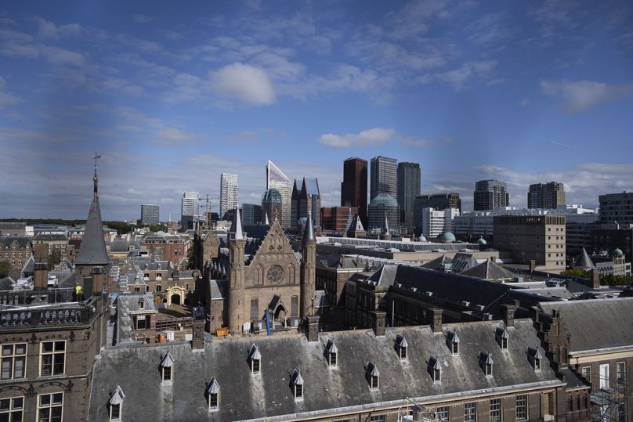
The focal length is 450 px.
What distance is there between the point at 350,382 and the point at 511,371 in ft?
43.4

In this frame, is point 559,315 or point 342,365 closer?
point 342,365

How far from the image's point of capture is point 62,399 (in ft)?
80.6

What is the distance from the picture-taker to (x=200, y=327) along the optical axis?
29.7 metres

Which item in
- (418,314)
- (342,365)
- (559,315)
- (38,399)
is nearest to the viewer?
(38,399)

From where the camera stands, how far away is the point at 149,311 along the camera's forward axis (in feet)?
217

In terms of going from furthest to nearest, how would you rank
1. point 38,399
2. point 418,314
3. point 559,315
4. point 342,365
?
point 418,314, point 559,315, point 342,365, point 38,399

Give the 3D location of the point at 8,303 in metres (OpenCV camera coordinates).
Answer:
(-19.66, 5.89, 28.55)

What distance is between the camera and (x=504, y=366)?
1369 inches

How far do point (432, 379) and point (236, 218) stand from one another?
48790 millimetres

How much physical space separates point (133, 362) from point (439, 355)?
21791mm

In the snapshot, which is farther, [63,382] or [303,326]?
[303,326]

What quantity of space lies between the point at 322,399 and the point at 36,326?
57.9 feet

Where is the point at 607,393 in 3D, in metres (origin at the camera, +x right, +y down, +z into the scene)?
(25.07, 15.72, 38.56)

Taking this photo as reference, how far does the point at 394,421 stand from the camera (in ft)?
100

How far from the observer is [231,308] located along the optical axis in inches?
2923

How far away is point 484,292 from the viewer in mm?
56344

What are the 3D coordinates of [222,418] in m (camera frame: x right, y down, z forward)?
(-5.77, 12.68, 27.34)

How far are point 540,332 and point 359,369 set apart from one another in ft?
54.7

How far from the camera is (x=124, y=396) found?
87.7 ft

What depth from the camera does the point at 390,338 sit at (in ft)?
113

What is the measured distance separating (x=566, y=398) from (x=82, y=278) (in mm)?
41905

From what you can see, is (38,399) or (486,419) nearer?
(38,399)
